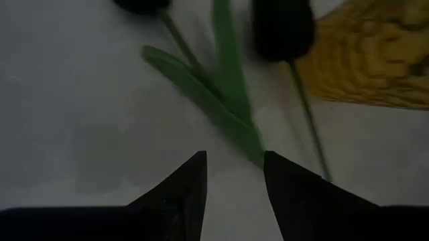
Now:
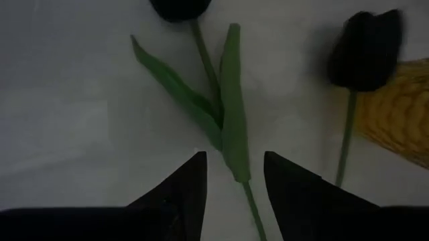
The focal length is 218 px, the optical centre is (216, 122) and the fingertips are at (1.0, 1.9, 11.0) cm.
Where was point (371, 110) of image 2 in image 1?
[315, 72]
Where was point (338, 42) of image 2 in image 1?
[253, 20]
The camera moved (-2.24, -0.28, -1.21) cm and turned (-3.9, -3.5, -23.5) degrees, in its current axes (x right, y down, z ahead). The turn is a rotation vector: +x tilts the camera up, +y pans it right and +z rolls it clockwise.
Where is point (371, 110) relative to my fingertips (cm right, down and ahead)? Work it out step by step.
Same point in image 1: (315, 72)
Lens distortion: small
Corrected for the turn = (315, 72) rotated by (3.9, 3.5, 23.5) degrees = (348, 103)
Shift in x = 348 - 371 = -23 px
Pixels from centre = 348 - 216 = 132 px
Depth = (focal length · move right - pixels from centre · move ahead) / shift = (218 · (-2.24) - 132 · (-1.21)) / (-23) = (-488.32 - (-159.72)) / (-23) = -328.6 / (-23) = 14.3 cm
Right of the camera ≈ 10.3 cm
Down from the camera ≈ -0.9 cm
From the fingertips = (right, down, depth) - fingertips = (10.3, -0.9, 14.3) - (1.0, 1.9, 11.0) = (9.3, -2.8, 3.3) cm
Would closing now pinch that exact spot? no
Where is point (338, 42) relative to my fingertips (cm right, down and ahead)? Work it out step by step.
Same point in image 1: (253, 20)
Lens distortion: small
Corrected for the turn = (253, 20) rotated by (3.9, 3.5, 23.5) degrees = (311, 27)
Shift in x = 311 - 338 = -27 px
Pixels from centre = 311 - 216 = 95 px
Depth = (focal length · move right - pixels from centre · move ahead) / shift = (218 · (-2.24) - 95 · (-1.21)) / (-27) = (-488.32 - (-114.95)) / (-27) = -373.37 / (-27) = 13.8 cm
Right of the camera ≈ 7.9 cm
Down from the camera ≈ -5.2 cm
From the fingertips = (right, down, depth) - fingertips = (7.9, -5.2, 13.8) - (1.0, 1.9, 11.0) = (6.9, -7.1, 2.8) cm
Would closing now pinch that exact spot? no
